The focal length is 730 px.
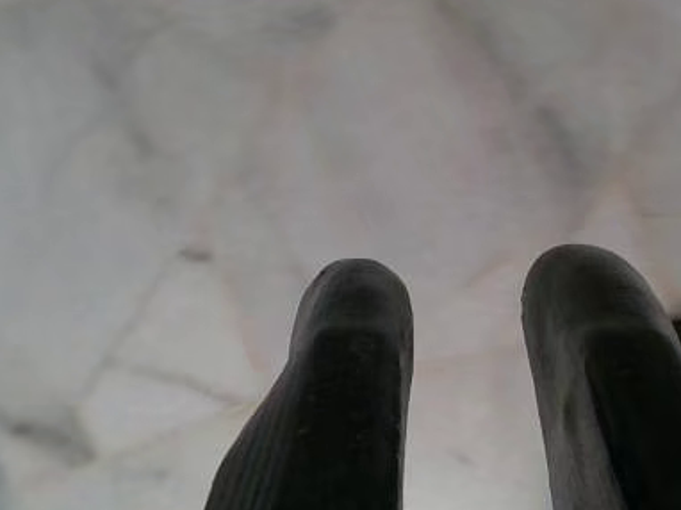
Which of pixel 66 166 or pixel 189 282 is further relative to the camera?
pixel 66 166

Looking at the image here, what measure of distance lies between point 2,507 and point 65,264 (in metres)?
0.270

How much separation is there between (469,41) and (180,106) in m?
0.319

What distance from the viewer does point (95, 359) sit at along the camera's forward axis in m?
0.791

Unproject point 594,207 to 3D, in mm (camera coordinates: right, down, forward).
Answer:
(228, -42, 625)

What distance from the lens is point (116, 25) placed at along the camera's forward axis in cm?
85.1

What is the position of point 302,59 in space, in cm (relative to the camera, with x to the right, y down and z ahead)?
(-3.7, -19.6, 73.0)

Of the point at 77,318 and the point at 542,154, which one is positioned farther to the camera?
the point at 77,318

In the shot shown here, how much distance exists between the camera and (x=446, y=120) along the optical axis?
0.668 meters

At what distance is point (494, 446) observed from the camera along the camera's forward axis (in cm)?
64.0

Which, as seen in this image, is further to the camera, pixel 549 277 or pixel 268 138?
pixel 268 138

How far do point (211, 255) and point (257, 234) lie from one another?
0.056 m

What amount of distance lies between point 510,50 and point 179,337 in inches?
17.01

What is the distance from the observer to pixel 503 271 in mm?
645

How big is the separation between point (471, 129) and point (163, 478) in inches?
18.28

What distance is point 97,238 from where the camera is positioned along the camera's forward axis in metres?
0.812

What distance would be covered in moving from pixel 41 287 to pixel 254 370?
0.282m

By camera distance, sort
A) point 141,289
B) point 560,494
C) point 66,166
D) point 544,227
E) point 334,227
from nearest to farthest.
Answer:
1. point 560,494
2. point 544,227
3. point 334,227
4. point 141,289
5. point 66,166

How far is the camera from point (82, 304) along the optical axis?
2.647 feet

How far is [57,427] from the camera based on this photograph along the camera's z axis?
2.623 feet

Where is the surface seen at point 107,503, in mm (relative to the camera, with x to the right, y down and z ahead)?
(-239, 258, 770)

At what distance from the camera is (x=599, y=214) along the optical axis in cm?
62.4

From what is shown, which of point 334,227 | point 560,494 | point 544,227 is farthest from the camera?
point 334,227
